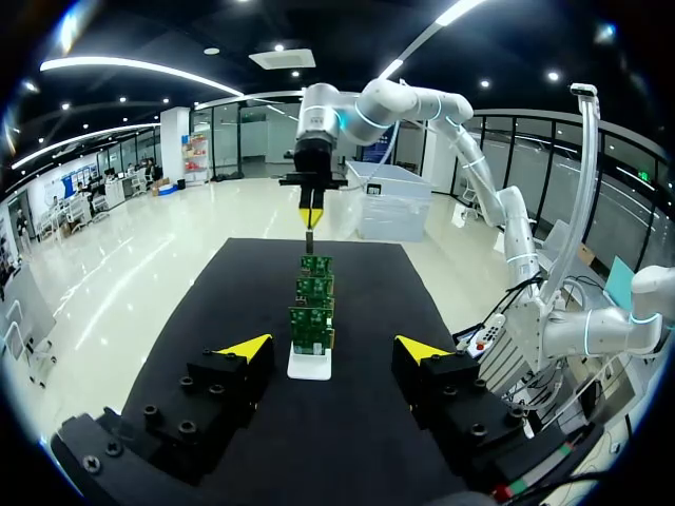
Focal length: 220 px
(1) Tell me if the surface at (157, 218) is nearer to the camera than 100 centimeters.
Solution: no
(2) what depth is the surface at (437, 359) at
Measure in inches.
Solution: about 3.1 inches
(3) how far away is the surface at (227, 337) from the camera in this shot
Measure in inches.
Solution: about 16.2 inches
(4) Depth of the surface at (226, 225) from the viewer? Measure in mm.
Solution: about 2785 millimeters
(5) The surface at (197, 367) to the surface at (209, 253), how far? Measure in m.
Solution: about 2.468 meters
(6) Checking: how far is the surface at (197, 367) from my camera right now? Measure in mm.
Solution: about 65 millimeters
